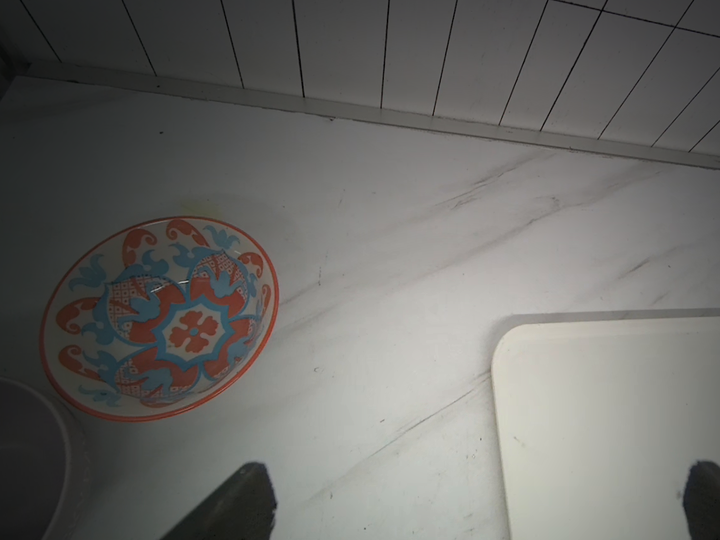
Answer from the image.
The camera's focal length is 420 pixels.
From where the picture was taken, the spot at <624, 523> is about 0.28m away.
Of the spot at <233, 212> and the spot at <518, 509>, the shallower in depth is the spot at <518, 509>.
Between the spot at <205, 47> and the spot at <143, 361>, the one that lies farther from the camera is the spot at <205, 47>.
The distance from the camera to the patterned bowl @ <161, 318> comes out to 0.33m.
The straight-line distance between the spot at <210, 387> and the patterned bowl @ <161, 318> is 0.08m.
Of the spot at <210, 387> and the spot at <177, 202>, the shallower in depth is the spot at <210, 387>.
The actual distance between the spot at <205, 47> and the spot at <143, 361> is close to 0.26m.
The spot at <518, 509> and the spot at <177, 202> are 0.34m apart.
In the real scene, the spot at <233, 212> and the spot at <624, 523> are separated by 0.37m, point to point.
